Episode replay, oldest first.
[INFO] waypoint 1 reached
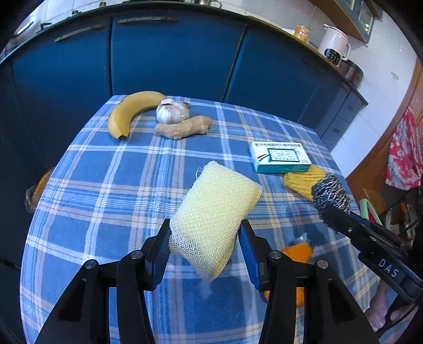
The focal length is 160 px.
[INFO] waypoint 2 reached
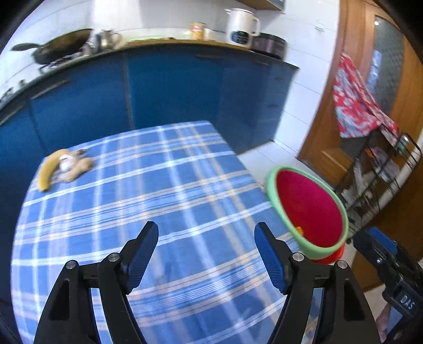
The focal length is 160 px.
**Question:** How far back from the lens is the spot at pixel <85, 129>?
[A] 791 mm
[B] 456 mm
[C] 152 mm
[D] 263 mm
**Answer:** [B] 456 mm

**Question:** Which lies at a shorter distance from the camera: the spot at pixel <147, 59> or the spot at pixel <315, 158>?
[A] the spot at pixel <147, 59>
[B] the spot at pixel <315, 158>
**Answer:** [A] the spot at pixel <147, 59>

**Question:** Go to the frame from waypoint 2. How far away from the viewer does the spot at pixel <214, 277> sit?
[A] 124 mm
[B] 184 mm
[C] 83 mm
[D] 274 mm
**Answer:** [B] 184 mm

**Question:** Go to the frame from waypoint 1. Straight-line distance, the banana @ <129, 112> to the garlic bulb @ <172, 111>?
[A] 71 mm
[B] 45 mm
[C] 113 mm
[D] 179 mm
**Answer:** [A] 71 mm

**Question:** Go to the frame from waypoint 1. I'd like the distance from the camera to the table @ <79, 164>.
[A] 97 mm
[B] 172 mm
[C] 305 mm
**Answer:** [B] 172 mm

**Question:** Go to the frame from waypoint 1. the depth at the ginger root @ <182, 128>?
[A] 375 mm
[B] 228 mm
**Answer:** [B] 228 mm

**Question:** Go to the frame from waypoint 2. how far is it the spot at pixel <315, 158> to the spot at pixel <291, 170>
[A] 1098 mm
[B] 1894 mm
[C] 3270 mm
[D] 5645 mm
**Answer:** [A] 1098 mm

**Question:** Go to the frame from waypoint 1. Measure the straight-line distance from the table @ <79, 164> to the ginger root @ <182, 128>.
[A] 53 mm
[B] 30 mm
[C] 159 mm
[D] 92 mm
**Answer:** [C] 159 mm

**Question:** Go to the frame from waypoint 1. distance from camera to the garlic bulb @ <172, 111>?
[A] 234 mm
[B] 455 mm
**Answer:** [A] 234 mm

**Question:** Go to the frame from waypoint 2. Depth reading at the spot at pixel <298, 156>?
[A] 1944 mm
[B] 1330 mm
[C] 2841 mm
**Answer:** [B] 1330 mm

